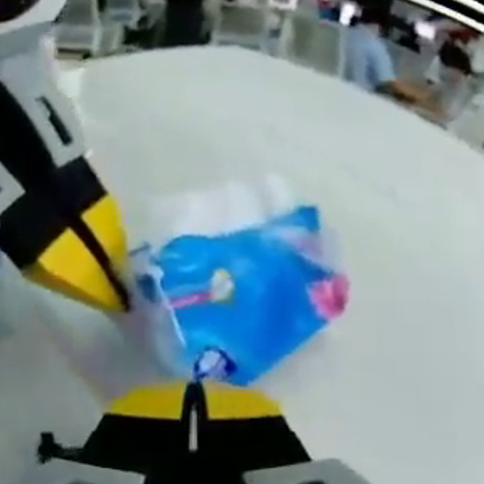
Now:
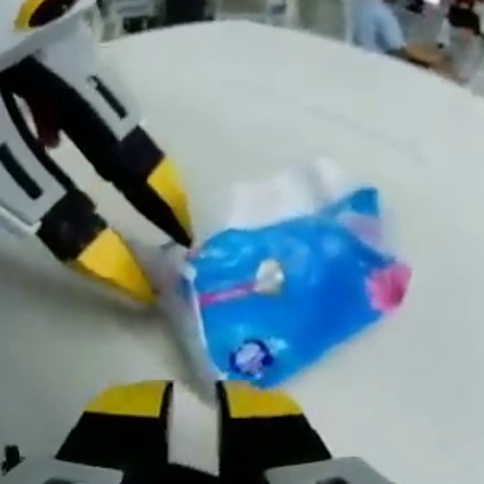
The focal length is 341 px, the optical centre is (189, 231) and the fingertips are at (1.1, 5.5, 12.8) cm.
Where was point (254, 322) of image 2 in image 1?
[211, 329]
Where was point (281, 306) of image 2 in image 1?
[233, 314]
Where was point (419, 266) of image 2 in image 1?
[358, 281]
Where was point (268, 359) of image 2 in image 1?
[231, 366]
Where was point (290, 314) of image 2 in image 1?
[242, 322]
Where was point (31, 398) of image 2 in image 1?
[46, 400]
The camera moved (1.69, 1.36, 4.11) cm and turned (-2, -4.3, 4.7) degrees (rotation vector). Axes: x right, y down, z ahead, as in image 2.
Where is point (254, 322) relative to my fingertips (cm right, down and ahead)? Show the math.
Match in image 1: (211, 329)
Lens distortion: too large to triangulate
Depth by eye ≈ 14.5 cm
Right of the camera ≈ 2.9 cm
Down from the camera ≈ 4.0 cm
Offset = (right, down, depth) - fingertips = (2.9, 4.0, 14.5) - (1.1, 5.5, 12.8) = (1.8, -1.5, 1.7) cm
If I closed now, would that point be between the fingertips? no
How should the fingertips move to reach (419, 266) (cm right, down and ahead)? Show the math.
Match in image 1: (358, 281)
Lens distortion: too large to triangulate
Depth by eye ≈ 19.1 cm
Right of the camera ≈ 15.5 cm
Down from the camera ≈ 2.4 cm
Offset = (right, down, depth) - fingertips = (15.5, 2.4, 19.1) - (1.1, 5.5, 12.8) = (14.4, -3.1, 6.3) cm
If I closed now, would that point be between the fingertips? no
